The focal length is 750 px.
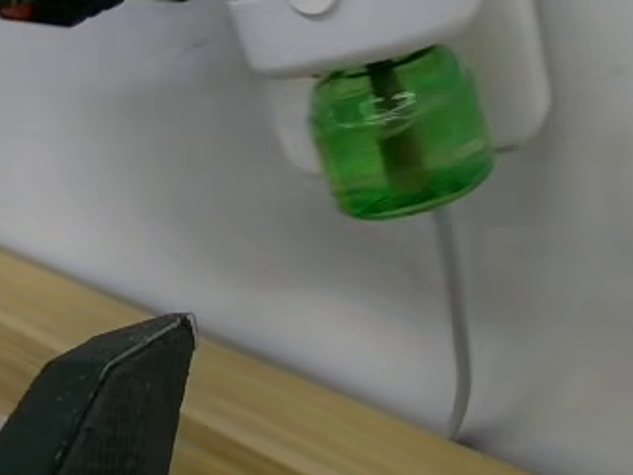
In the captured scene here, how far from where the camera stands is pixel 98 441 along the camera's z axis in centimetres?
7.3

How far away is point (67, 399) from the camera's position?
7.4cm

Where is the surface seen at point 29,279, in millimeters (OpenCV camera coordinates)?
(-200, 30, 542)

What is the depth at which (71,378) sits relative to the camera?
0.254 ft

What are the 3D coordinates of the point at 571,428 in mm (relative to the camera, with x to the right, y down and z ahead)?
(128, 96, 364)

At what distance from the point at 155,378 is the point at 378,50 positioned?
8.8cm

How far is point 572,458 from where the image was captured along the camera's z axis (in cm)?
37.5

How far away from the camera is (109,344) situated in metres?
0.09

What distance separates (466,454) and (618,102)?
0.656ft

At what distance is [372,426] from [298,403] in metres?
0.04

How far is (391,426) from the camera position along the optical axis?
39.1 centimetres

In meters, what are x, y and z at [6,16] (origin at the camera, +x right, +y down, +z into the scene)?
(-0.096, -0.069, 0.243)

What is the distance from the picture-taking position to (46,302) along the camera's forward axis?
518 mm

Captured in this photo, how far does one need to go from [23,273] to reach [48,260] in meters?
0.05

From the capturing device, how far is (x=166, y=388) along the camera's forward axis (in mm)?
93

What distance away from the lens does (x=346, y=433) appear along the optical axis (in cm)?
39.1
